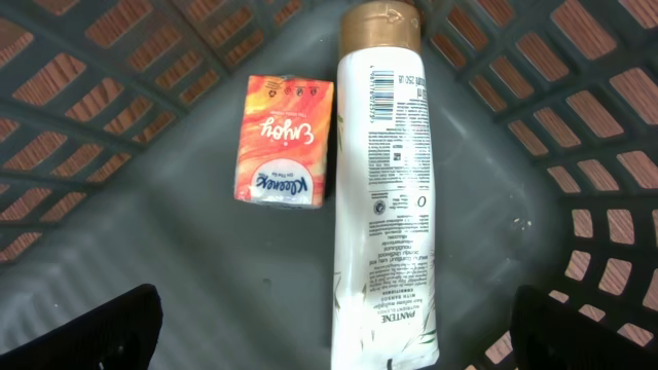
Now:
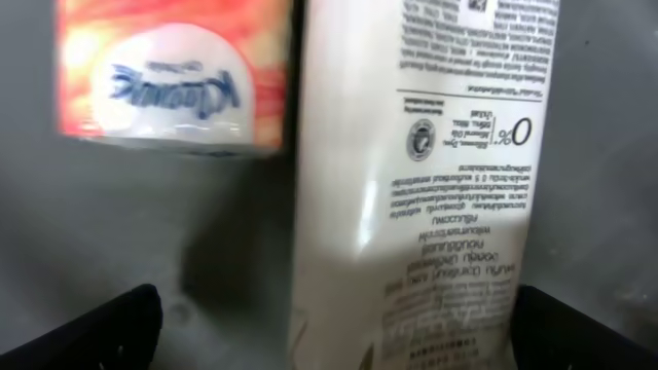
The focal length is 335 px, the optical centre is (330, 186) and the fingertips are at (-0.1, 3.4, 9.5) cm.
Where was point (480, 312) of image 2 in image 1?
[413, 276]
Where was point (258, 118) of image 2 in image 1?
[314, 194]
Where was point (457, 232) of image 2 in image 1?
[399, 242]
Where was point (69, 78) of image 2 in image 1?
[241, 178]
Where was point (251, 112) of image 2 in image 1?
[311, 192]
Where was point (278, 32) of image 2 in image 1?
[322, 162]
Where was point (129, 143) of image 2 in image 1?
[261, 203]
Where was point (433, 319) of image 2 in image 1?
[391, 278]
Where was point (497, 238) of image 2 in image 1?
[416, 245]
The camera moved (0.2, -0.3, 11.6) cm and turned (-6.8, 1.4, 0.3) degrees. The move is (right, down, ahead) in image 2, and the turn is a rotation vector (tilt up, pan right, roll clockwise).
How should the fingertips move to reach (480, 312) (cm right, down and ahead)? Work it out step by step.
In image 1: (413, 276)
Lens distortion: small
Corrected for the turn = (413, 276) rotated by (6.8, -1.4, -0.3) degrees = (403, 234)
Shift in y = 234 - 312 = -78 px
Pixels from centre = 234 - 186 = 48 px
Depth = (focal length * move down - pixels from centre * move ahead) / shift = (335 * (-0.3) - 48 * 11.6) / (-78) = (-100.5 - 556.8) / (-78) = -657.3 / (-78) = 8.4 cm
Right of the camera = (x - centre x) * depth / focal length = (480 - 330) * 8.4 / 335 = 3.8 cm
Down from the camera = (y - centre y) * depth / focal length = (312 - 186) * 8.4 / 335 = 3.2 cm
Offset = (right, down, depth) - fingertips = (3.8, 3.2, 8.4) - (-0.1, 3.4, 9.5) = (3.9, -0.2, -1.1) cm
Between the fingers? maybe
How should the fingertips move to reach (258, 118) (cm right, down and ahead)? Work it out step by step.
In image 1: (314, 194)
Lens distortion: small
Corrected for the turn = (314, 194) rotated by (6.8, -1.4, -0.3) degrees = (306, 154)
Shift in x = 306 - 258 = 48 px
Pixels from centre = 306 - 330 = -24 px
Depth = (focal length * move right - pixels from centre * move ahead) / shift = (335 * 0.2 - (-24) * 11.6) / 48 = (67 - (-278.4)) / 48 = 345.4 / 48 = 7.2 cm
Right of the camera = (x - centre x) * depth / focal length = (258 - 330) * 7.2 / 335 = -1.5 cm
Down from the camera = (y - centre y) * depth / focal length = (118 - 186) * 7.2 / 335 = -1.5 cm
Offset = (right, down, depth) - fingertips = (-1.5, -1.5, 7.2) - (-0.1, 3.4, 9.5) = (-1.4, -4.9, -2.3) cm
Between the fingers? no
